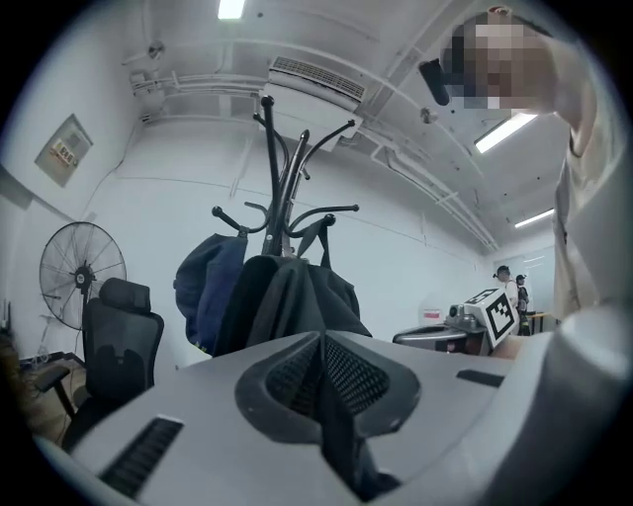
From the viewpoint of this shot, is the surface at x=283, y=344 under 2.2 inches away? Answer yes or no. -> No
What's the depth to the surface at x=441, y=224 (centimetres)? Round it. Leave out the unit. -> 235
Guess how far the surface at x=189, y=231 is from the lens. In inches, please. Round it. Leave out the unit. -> 40
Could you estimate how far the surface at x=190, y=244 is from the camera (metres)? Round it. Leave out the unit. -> 1.00
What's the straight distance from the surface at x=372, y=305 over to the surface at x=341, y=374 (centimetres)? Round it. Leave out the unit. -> 154
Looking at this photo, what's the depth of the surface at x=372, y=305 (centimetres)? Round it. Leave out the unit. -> 145
